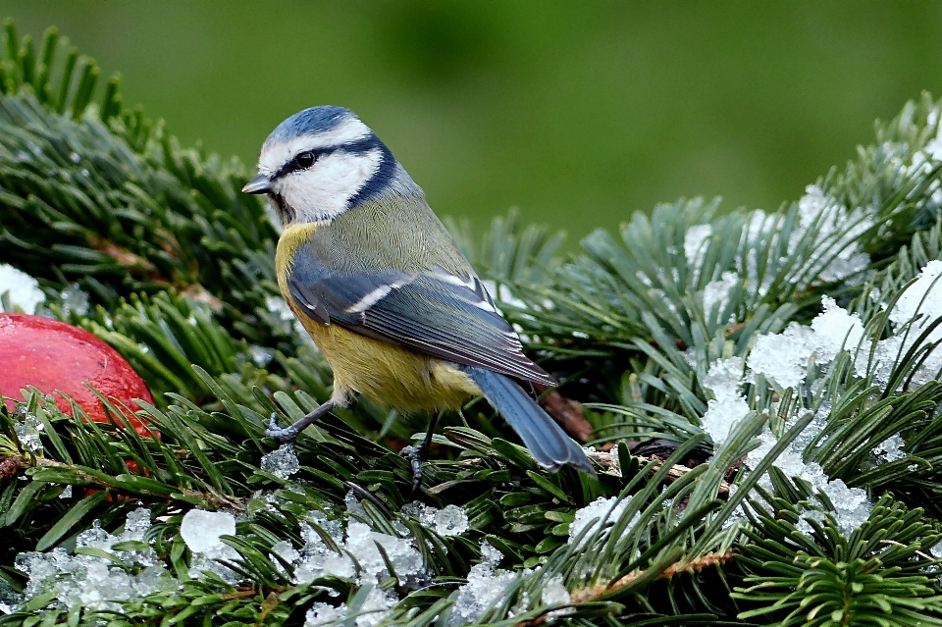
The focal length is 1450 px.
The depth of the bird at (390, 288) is 343 mm.
